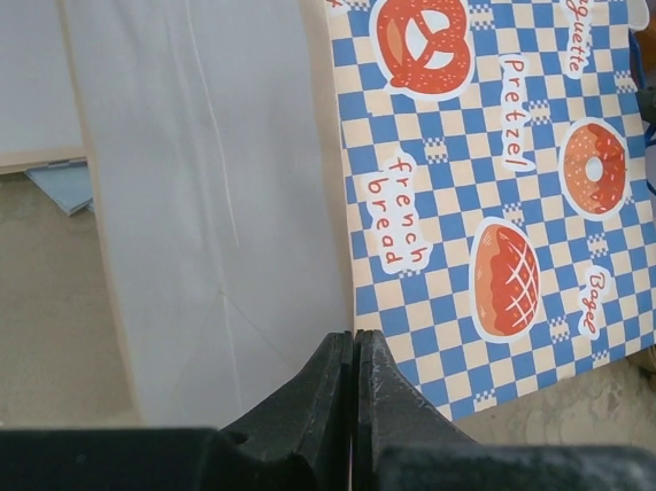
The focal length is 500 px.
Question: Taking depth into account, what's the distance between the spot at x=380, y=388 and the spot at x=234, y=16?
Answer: Roughly 16.2 cm.

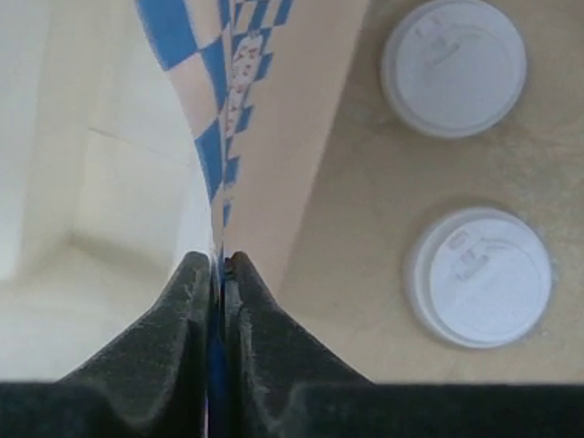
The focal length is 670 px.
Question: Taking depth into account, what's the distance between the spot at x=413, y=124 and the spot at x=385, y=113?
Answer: Roughly 2.7 cm.

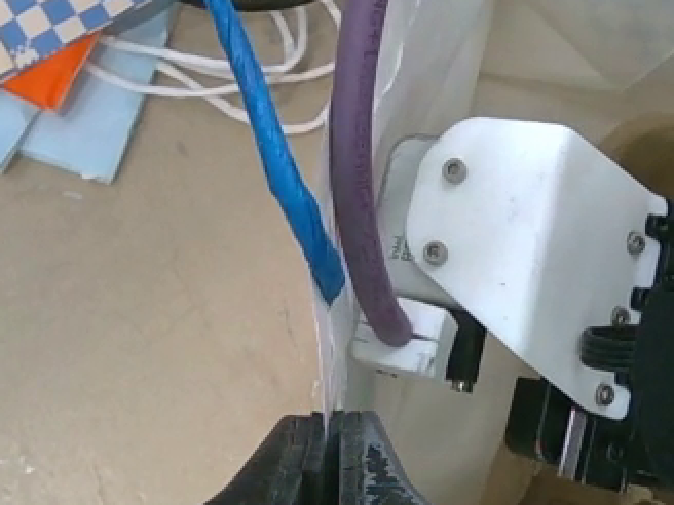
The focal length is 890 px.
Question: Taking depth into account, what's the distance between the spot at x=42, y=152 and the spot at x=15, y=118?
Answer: Roughly 1.9 cm.

